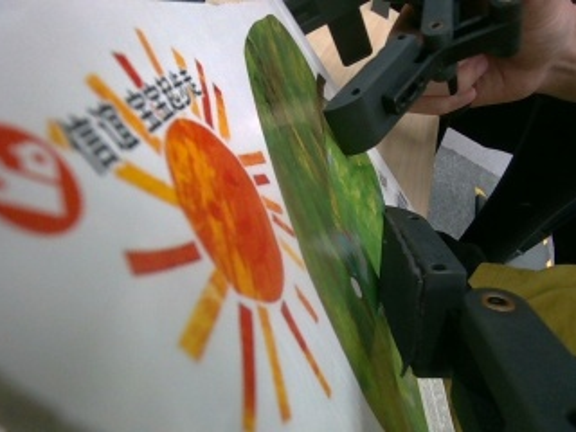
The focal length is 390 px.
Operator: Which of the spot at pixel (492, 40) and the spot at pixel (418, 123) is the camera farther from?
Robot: spot at pixel (418, 123)
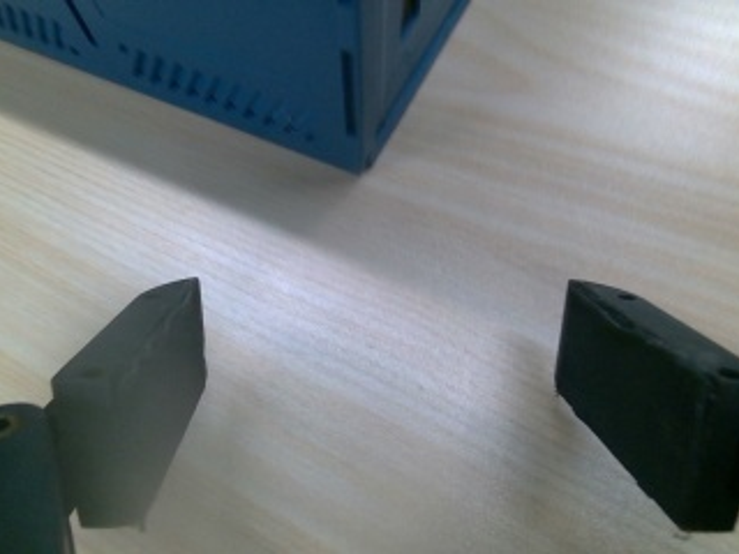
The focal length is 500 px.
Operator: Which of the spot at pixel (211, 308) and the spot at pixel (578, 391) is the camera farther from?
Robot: spot at pixel (211, 308)
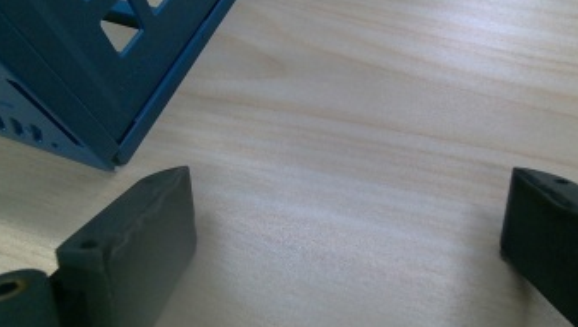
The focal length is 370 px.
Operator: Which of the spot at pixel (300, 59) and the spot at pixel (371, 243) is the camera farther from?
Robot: spot at pixel (300, 59)
